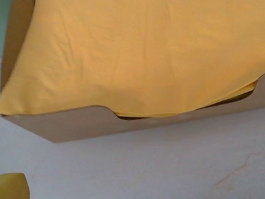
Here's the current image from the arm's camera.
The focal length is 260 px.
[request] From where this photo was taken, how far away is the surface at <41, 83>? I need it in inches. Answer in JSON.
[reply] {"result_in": 6.2}
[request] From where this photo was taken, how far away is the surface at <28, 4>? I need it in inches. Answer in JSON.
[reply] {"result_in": 7.9}
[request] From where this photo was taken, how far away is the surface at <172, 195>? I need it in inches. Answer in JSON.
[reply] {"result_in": 6.4}
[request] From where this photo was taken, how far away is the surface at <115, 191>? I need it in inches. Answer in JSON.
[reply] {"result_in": 6.8}
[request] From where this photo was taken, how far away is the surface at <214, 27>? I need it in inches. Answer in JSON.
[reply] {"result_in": 6.3}
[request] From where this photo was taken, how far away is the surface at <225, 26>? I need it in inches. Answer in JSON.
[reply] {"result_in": 6.2}
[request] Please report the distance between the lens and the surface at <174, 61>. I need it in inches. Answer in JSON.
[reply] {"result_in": 6.0}
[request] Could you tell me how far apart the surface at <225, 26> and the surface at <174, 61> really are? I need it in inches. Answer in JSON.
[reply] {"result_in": 1.7}
